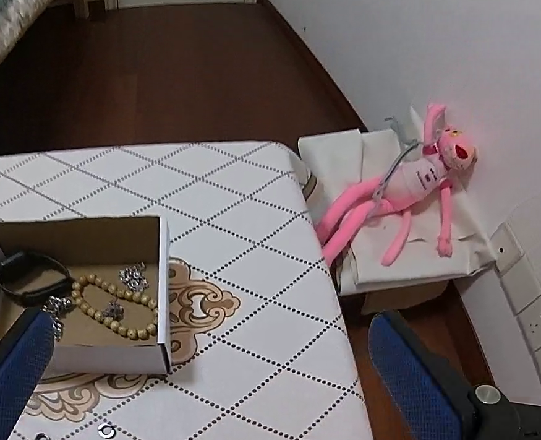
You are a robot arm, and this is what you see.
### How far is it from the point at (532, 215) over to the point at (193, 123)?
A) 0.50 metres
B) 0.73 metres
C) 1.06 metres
C

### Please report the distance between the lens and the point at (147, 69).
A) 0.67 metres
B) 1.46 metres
B

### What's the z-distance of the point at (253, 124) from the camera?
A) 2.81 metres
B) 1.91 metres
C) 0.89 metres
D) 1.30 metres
D

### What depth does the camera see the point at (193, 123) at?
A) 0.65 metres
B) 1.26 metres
B

